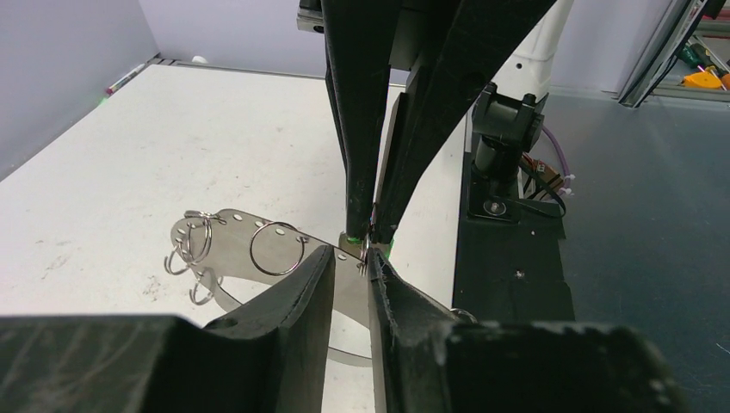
distance camera the point at (207, 303)
Tell me briefly.
Roughly 17.0 inches from the viewpoint.
distance from camera to the point at (117, 257)? Tell me briefly.
Estimated at 18.9 inches.
For this photo, is the point at (569, 83) or the point at (254, 58) closer to the camera? Tell me briefly.
I'd say the point at (569, 83).
Say the depth of the point at (22, 81). Tell me briefly.
The depth is 25.0 inches.
Where along the depth axis is the point at (186, 124), counting from the camera? Tell me briefly.
Maybe 26.9 inches.
Given 30 inches, is the point at (281, 186) nearer the camera than that?
Yes
